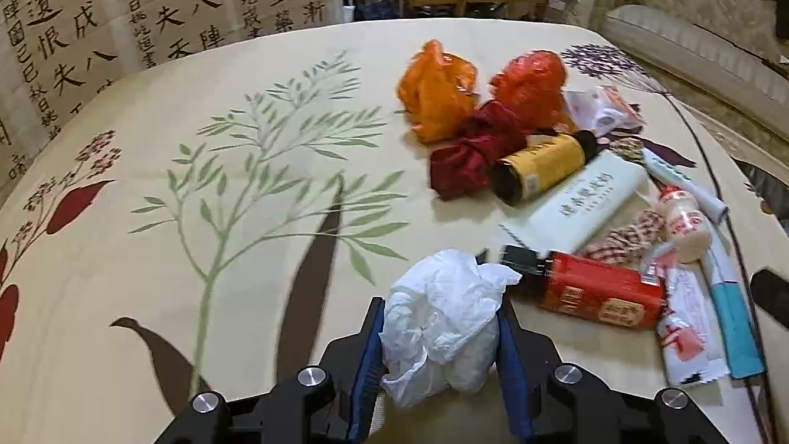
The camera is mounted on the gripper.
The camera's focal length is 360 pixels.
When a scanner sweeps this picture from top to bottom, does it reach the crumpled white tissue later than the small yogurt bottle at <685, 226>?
yes
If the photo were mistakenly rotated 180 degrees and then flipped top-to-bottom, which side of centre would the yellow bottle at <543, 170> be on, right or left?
left
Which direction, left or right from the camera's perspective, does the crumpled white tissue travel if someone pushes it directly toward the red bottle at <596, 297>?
right
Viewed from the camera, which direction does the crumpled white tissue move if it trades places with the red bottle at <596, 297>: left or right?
right
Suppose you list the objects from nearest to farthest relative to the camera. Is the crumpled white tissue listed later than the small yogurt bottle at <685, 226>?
no
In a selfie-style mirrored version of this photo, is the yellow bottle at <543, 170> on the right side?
no
